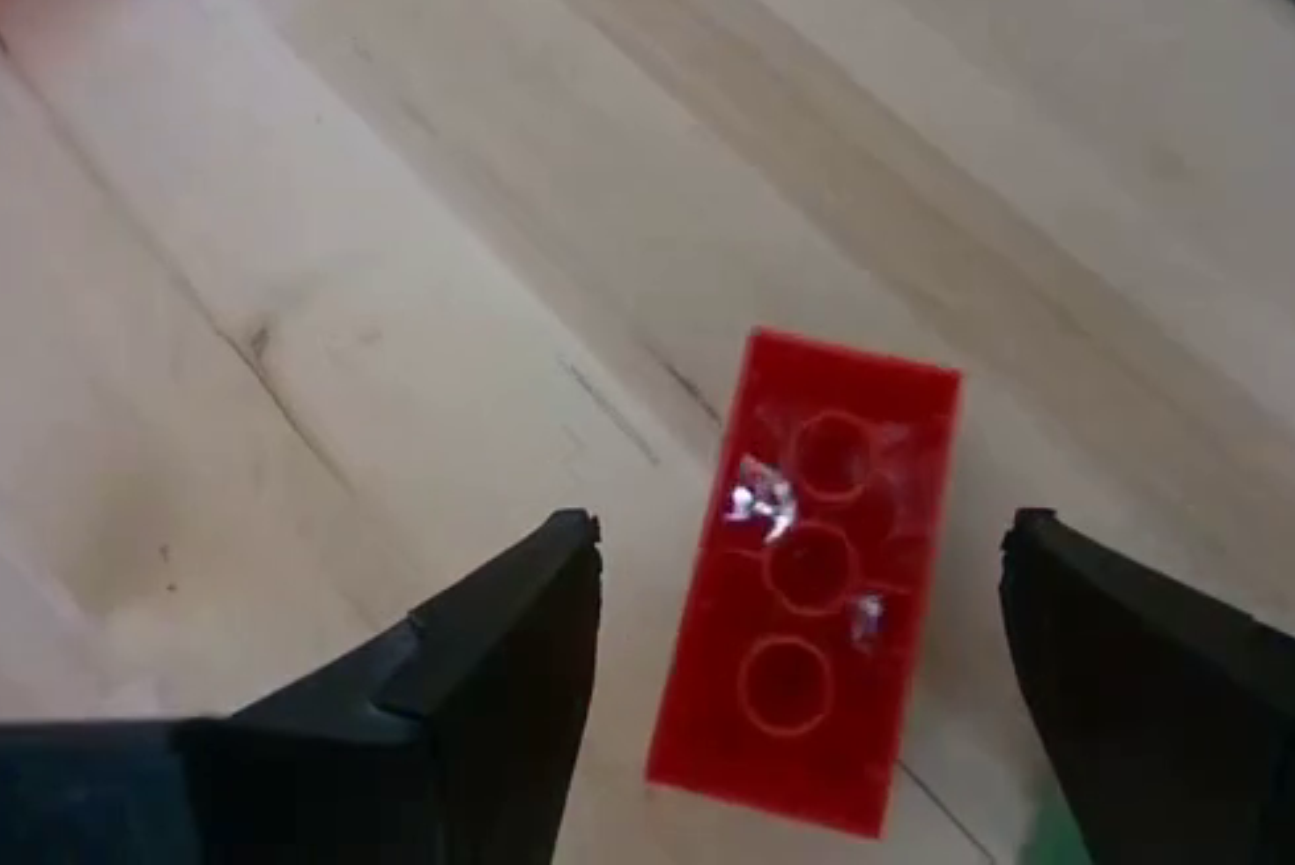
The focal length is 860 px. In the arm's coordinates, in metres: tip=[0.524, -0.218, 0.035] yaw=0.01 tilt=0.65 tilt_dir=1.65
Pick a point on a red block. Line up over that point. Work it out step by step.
Red block: pixel (804, 604)
Where the gripper would land: (803, 556)
Error right in the image: about 0.000 m
Error up in the image: about -0.006 m
Image right, in the arm's axes = (cos(yaw), sin(yaw)) = (cos(0.01), sin(0.01)) = (1.000, 0.010)
Image up, in the arm's axes = (-sin(yaw), cos(yaw)) = (-0.010, 1.000)
Move = error right * image right + error up * image up = 0.000 * (1.000, 0.010) + (-0.006) * (-0.010, 1.000) = (0.000, -0.006) m
Target = tip + move = (0.524, -0.218) + (0.000, -0.006) = (0.524, -0.224) m
Length of the move = sqrt(0.000^2 + (-0.006)^2) = 0.006 m
Lined up to begin with (within 0.02 m)? 0.006 < 0.02, so yes
